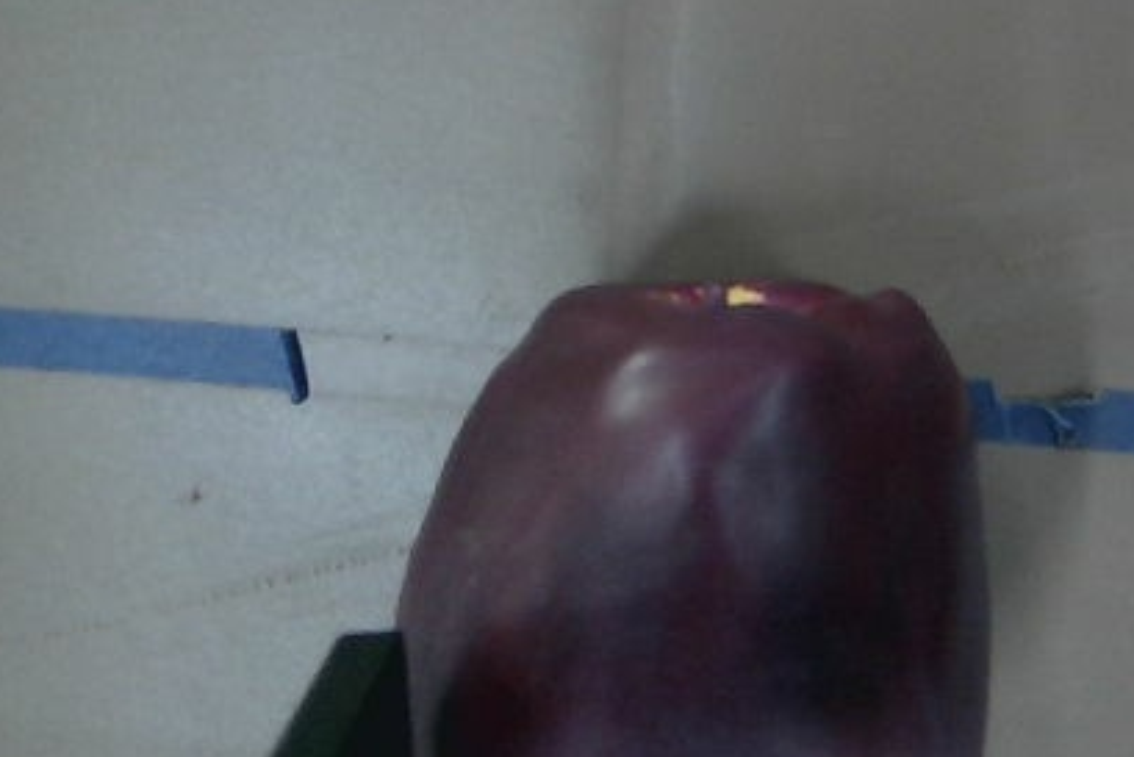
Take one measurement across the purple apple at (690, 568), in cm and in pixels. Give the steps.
Actual size ≈ 7.5 cm
Edges: (408, 568), (982, 568)
Apparent size = 982 - 408 = 574 px
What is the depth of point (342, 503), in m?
0.21
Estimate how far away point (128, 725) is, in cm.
21.8
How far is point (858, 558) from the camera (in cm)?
14.9
